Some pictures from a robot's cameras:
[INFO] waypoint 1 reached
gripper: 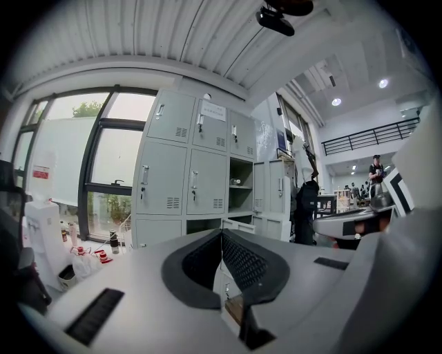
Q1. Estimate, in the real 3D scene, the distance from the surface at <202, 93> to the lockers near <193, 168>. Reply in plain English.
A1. In the real scene, the surface at <202, 93> and the lockers near <193, 168> are separated by 1.337 metres, point to point.

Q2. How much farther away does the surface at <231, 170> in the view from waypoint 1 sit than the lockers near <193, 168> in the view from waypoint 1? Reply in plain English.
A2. The extra depth of the surface at <231, 170> in the view from waypoint 1 over the lockers near <193, 168> in the view from waypoint 1 is 0.586 metres.

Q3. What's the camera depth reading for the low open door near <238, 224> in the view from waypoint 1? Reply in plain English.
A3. The estimated depth of the low open door near <238, 224> in the view from waypoint 1 from the camera is 0.596 metres.

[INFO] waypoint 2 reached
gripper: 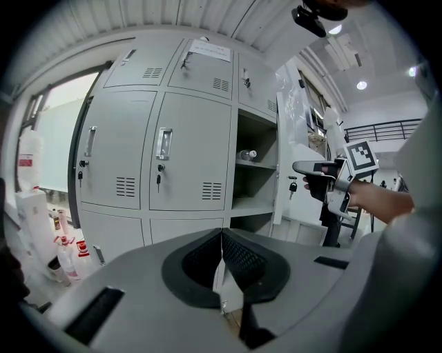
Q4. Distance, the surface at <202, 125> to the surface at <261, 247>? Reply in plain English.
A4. The distance of the surface at <202, 125> from the surface at <261, 247> is about 0.379 metres.

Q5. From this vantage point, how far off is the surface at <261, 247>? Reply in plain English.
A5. In camera coordinates, the surface at <261, 247> has a depth of 0.067 metres.

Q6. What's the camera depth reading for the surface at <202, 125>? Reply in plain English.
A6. The distance from the camera to the surface at <202, 125> comes out to 0.344 metres.

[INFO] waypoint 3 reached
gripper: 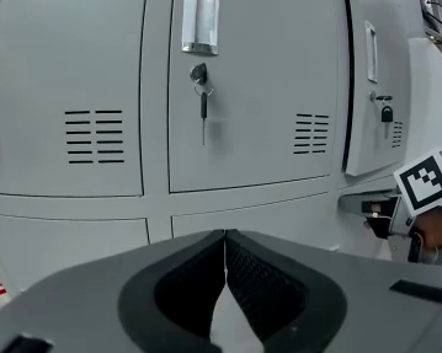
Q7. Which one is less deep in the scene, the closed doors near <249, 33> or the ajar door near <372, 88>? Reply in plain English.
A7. The nearer to the camera, of the closed doors near <249, 33> and the ajar door near <372, 88>, is the closed doors.

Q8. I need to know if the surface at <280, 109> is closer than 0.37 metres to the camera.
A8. yes

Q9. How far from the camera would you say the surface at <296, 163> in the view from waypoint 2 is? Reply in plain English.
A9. The camera is separated from the surface at <296, 163> in the view from waypoint 2 by 0.230 metres.

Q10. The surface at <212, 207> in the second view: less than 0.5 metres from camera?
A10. yes

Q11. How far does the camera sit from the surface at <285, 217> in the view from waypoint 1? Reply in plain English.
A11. The depth of the surface at <285, 217> in the view from waypoint 1 is 0.987 metres.

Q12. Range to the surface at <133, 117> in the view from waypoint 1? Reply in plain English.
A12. The camera is separated from the surface at <133, 117> in the view from waypoint 1 by 1.061 metres.

